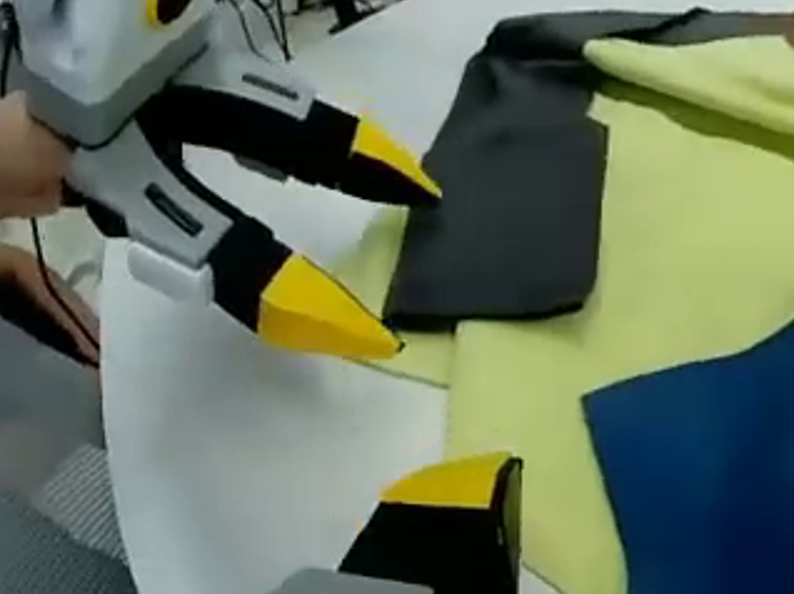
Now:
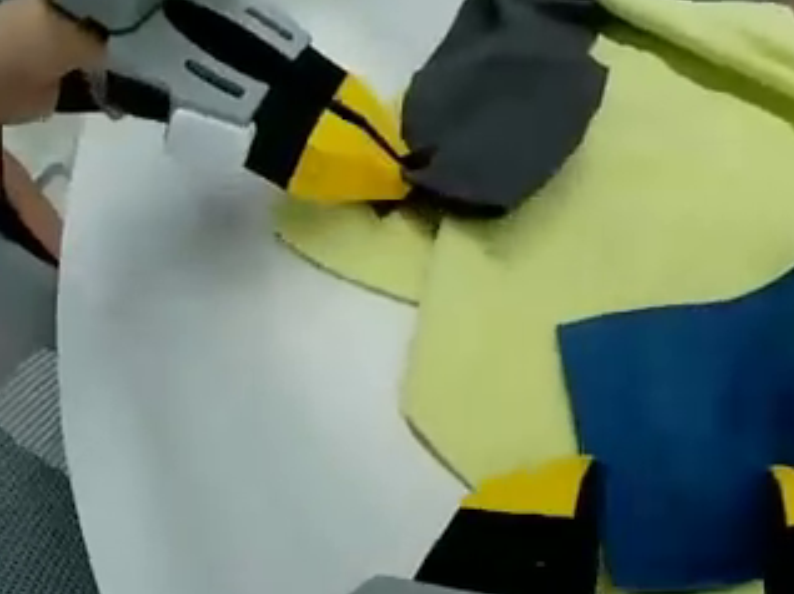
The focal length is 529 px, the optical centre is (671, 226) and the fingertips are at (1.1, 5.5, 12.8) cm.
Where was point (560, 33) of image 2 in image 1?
[558, 98]
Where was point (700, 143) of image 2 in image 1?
[703, 193]
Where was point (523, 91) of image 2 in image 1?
[527, 162]
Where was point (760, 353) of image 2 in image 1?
[776, 400]
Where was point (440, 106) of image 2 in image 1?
[451, 185]
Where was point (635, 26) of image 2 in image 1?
[629, 82]
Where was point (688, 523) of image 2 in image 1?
[712, 569]
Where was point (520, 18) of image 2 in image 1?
[517, 87]
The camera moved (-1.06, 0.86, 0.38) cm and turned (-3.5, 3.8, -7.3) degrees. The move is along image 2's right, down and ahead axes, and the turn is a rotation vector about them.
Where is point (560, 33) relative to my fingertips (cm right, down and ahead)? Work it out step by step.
In image 1: (558, 98)
Lens distortion: too large to triangulate
Depth ≈ 26.1 cm
Right of the camera ≈ -5.8 cm
Down from the camera ≈ -10.2 cm
From the fingertips = (right, down, depth) - fingertips = (-5.8, -10.2, 26.1) - (1.1, 5.5, 12.8) = (-6.9, -15.7, 13.3) cm
Between the fingers? no
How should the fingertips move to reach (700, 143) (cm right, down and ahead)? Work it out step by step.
In image 1: (703, 193)
Lens distortion: small
Without the rotation = (703, 193) rotated by (3.5, -3.8, 7.3) degrees = (674, 163)
Disparity in x = 674 - 700 = -26 px
Pixels from centre = 674 - 671 = 3 px
Depth = (focal length · move right - pixels from centre · move ahead) / disparity = (529 · (-1.06) - 3 · 0.38) / (-26) = (-560.74 - 1.14) / (-26) = -561.88 / (-26) = 21.6 cm
Right of the camera = (x - centre x) · depth / focal length = (700 - 671) · 21.6 / 529 = 1.2 cm
Down from the camera = (y - centre y) · depth / focal length = (143 - 226) · 21.6 / 529 = -3.4 cm
From the fingertips = (right, down, depth) - fingertips = (1.2, -3.4, 21.6) - (1.1, 5.5, 12.8) = (0.1, -8.9, 8.8) cm
Between the fingers? no
